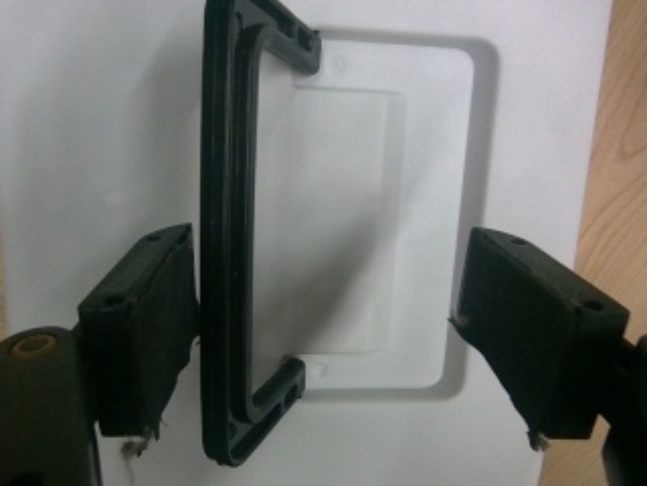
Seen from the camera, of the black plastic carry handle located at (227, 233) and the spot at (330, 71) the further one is the spot at (330, 71).
